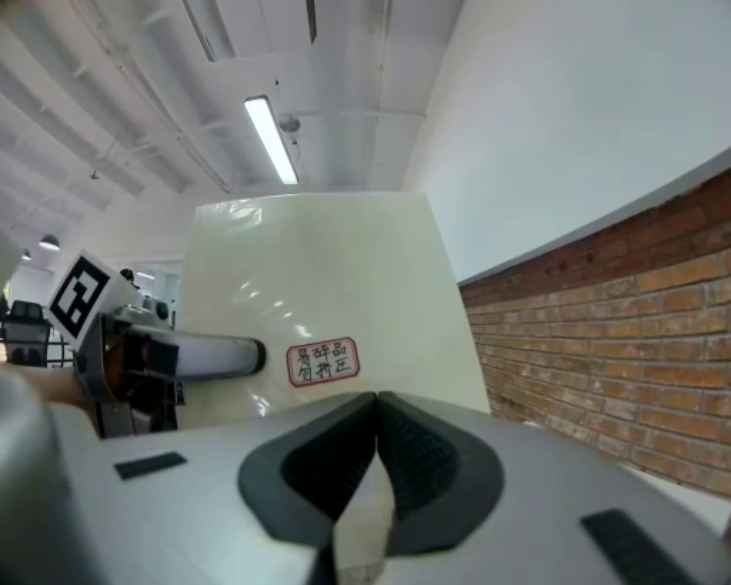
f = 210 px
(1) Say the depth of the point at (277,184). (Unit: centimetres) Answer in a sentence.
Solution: The camera sees the point at (277,184) at a depth of 312.3 cm.
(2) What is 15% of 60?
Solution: It's 9
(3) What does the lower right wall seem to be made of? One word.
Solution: Brick
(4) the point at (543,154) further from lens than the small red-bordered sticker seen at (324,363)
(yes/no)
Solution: yes
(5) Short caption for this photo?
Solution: Grippers near a pale, labelled panel
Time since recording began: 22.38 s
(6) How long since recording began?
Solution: It has been 22.38 s since recording began.
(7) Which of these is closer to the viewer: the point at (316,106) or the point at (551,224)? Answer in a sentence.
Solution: The nearer to the camera, of the point at (316,106) and the point at (551,224), is the point at (551,224).
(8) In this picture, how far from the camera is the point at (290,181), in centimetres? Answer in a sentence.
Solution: The camera's distance to the point at (290,181) comes out to 242.7 cm.
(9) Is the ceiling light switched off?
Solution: No, the long ceiling light is on.
